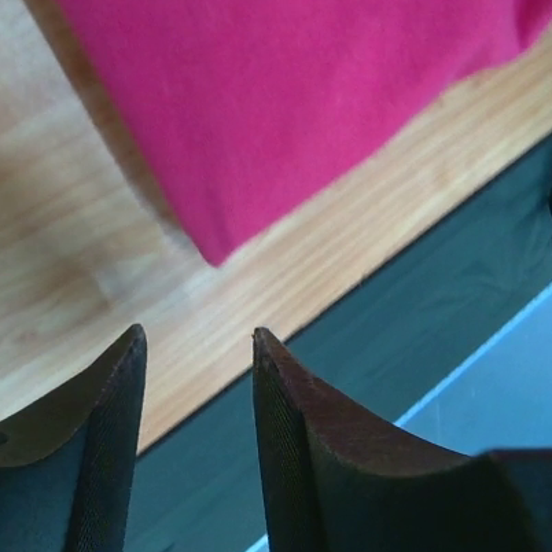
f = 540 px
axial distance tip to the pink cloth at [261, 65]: 0.038 m
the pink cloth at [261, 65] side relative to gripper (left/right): right
